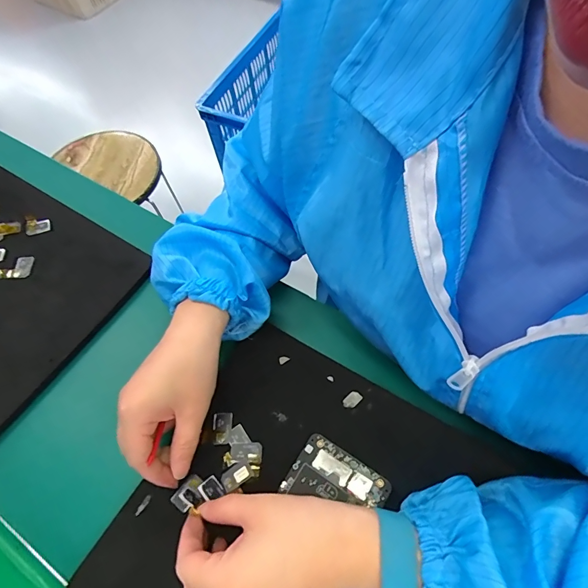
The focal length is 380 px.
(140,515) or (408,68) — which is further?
(140,515)

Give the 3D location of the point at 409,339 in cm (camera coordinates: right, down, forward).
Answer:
(8.2, 3.2, 27.2)

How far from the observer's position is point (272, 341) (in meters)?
0.363

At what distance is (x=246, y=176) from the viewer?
1.195ft

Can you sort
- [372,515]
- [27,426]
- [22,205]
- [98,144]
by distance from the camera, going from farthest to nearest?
[98,144]
[22,205]
[27,426]
[372,515]

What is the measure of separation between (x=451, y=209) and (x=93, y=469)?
1.193ft

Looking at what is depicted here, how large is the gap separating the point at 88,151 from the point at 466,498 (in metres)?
1.062

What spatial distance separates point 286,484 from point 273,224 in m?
0.225

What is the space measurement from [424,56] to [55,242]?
1.374ft

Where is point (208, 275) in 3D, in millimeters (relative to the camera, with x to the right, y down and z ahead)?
(-71, -15, 318)

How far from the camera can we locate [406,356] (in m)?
0.280

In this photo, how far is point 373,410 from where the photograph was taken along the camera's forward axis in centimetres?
33.0

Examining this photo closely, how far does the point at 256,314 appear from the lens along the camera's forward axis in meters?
0.341

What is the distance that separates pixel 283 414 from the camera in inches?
13.02

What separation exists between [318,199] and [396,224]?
59mm

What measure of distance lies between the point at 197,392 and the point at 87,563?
0.151 m

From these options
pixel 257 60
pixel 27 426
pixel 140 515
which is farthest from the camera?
pixel 257 60

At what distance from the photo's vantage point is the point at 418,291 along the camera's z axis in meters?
0.252

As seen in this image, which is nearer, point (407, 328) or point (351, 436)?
point (407, 328)

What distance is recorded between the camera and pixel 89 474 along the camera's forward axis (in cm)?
34.5

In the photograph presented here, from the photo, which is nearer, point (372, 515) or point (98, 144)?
point (372, 515)

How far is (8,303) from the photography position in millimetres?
397

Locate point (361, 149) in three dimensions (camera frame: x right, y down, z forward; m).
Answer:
(0.040, -0.085, 0.227)
